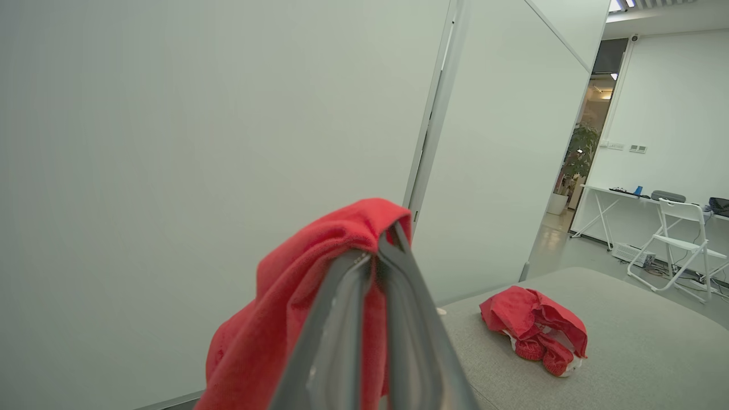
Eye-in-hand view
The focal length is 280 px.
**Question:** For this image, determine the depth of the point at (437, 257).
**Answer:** around 97.4 cm

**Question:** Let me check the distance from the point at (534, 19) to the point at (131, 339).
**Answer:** around 138.8 cm

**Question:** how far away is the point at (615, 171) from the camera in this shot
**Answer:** around 333.5 cm

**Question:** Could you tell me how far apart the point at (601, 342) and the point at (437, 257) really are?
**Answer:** around 48.9 cm

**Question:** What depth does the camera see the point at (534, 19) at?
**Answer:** around 91.8 cm

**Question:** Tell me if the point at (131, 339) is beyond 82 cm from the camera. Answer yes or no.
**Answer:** no

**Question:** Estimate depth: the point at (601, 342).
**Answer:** around 55.8 cm

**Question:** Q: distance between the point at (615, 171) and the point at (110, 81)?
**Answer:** around 455.1 cm

